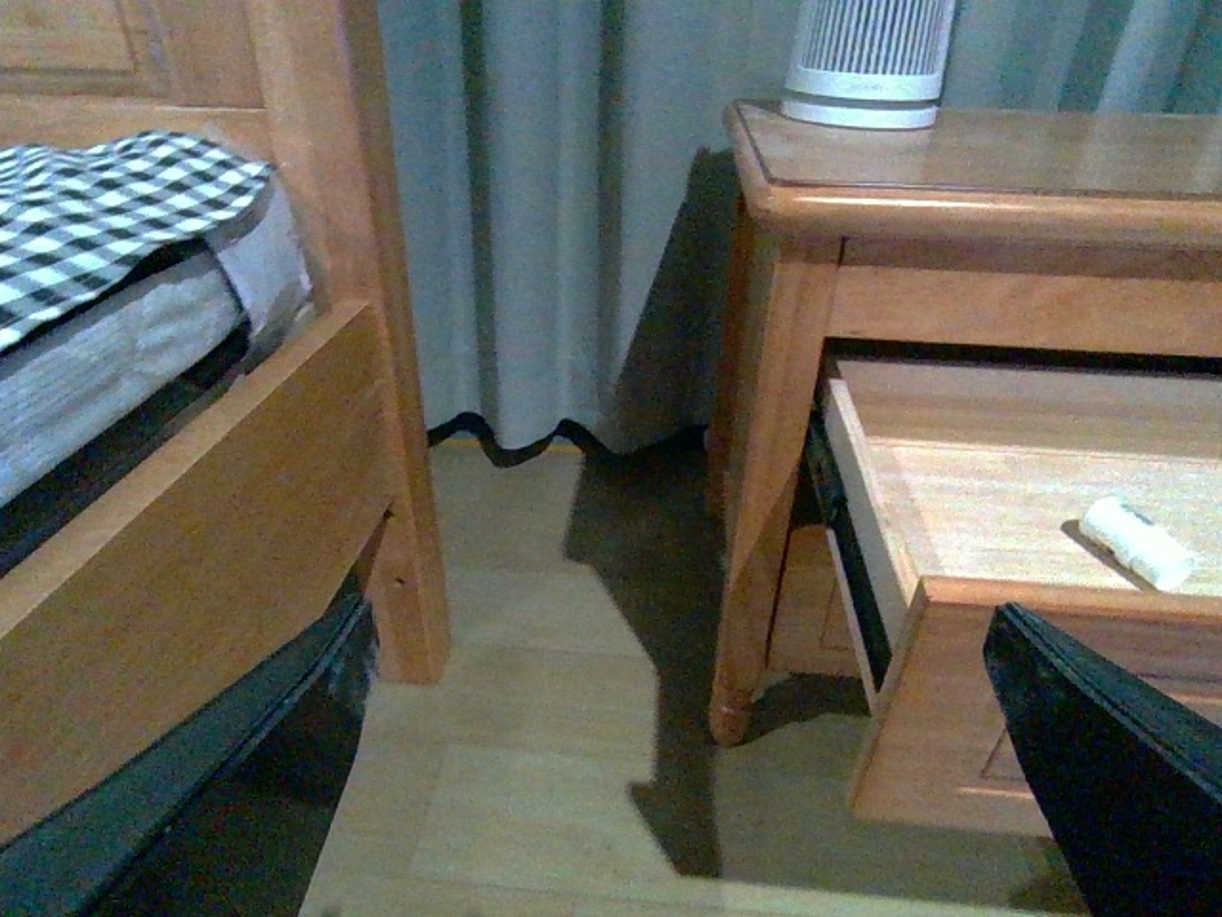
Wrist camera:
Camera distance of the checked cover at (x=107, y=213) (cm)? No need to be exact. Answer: 37cm.
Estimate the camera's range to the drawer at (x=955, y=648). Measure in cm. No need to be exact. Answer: 26cm.
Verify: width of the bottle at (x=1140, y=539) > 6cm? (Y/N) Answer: N.
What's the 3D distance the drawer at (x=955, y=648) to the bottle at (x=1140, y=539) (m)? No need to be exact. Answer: 0.12m.
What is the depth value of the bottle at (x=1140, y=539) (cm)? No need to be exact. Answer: 32cm.
